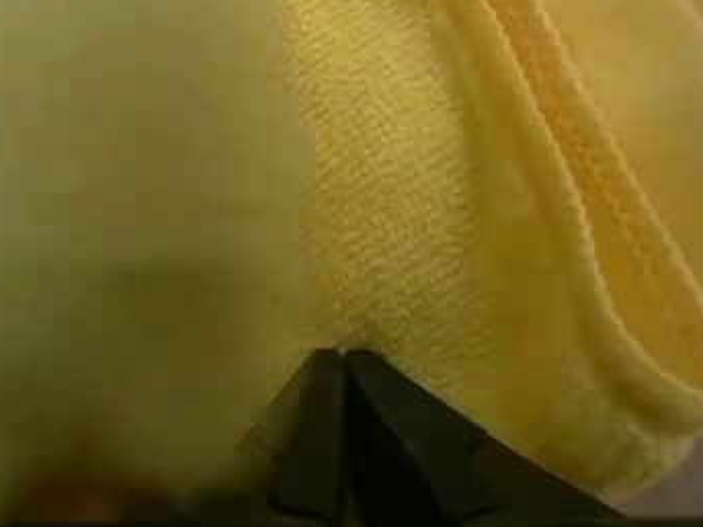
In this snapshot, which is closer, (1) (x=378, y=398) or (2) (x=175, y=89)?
(1) (x=378, y=398)

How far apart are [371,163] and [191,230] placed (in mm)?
41

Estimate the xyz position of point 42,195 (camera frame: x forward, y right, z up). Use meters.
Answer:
(0.152, -0.073, 0.016)

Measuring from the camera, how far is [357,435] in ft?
0.299

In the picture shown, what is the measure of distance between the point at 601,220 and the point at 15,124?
0.135 m

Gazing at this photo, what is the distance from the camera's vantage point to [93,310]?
144 mm

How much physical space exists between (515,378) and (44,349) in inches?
4.19

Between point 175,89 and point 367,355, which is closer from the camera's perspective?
point 367,355

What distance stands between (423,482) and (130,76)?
11.5 cm

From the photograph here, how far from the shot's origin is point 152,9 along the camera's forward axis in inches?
5.70

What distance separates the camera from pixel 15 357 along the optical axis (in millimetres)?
152

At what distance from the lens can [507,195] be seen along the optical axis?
4.34 inches

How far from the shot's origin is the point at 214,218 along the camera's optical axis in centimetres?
13.4

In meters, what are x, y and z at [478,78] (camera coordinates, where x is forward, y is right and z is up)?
(0.115, 0.021, 0.031)

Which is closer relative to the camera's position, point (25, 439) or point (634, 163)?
point (634, 163)

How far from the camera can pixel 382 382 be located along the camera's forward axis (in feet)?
0.300

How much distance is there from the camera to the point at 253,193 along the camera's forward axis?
0.427ft

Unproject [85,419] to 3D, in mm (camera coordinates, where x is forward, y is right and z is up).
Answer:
(145, -60, -35)

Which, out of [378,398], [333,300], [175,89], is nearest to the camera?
[378,398]

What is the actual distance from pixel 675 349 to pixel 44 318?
0.128 m

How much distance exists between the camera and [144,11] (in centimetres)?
14.5

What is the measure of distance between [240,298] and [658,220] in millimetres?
73

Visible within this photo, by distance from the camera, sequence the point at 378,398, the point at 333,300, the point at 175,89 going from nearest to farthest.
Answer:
1. the point at 378,398
2. the point at 333,300
3. the point at 175,89
